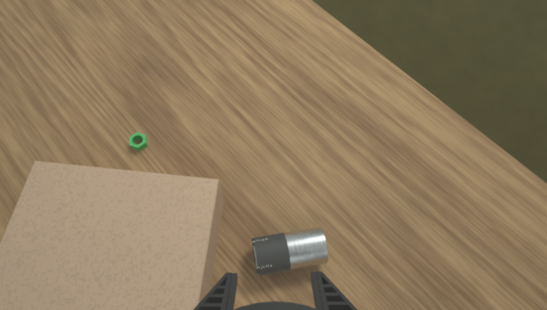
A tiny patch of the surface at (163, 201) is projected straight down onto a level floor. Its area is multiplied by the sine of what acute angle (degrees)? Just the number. 90
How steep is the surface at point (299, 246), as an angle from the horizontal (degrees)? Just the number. 2
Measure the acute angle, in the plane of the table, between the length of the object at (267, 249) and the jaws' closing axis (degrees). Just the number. 10
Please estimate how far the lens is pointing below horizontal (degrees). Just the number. 65
